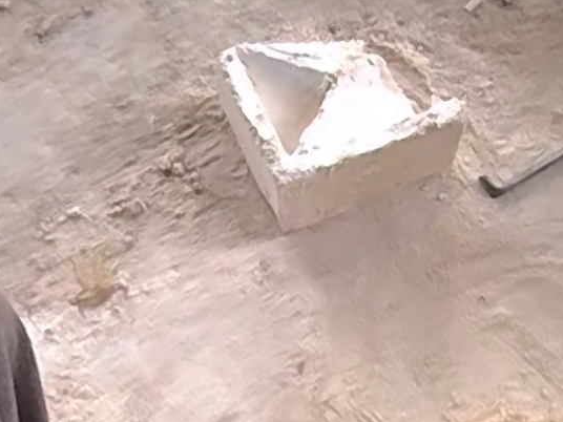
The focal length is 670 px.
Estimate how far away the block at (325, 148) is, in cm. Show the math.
Edge pixels: (220, 103), (463, 104)
Physical span ~ 25.0 cm
Span in pixels = sqrt((463 - 220)**2 + (104 - 103)**2) = 243 px
Depth = focal length * physical span / span in pixels = 670 * 25.0 / 243 = 68.9 cm
